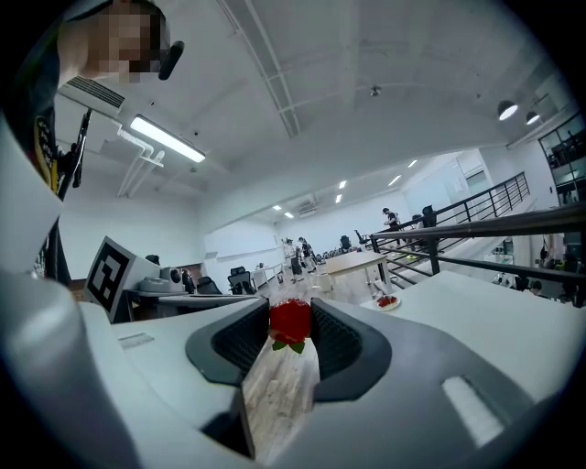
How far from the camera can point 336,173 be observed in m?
2.514

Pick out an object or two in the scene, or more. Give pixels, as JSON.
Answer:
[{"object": "strawberry", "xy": [289, 323]}]

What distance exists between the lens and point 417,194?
4.952 meters

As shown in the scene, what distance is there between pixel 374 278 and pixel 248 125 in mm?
4080

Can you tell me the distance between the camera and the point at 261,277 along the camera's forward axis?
5.700m

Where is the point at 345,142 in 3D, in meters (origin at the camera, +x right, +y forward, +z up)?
(1.096, 2.413, 1.830)

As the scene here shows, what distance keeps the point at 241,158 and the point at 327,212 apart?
4143 millimetres

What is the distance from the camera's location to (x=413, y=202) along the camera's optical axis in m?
5.118

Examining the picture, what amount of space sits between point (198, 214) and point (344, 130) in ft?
13.426

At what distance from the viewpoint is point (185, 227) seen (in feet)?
9.366

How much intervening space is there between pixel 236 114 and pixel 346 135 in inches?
83.95

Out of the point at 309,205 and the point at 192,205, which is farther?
the point at 309,205

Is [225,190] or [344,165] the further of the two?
[225,190]

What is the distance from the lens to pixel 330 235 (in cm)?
595.4

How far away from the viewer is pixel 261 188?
2.855 m

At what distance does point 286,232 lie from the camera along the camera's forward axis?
249.55 inches

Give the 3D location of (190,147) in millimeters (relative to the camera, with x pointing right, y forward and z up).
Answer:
(-1495, 1580, 1266)
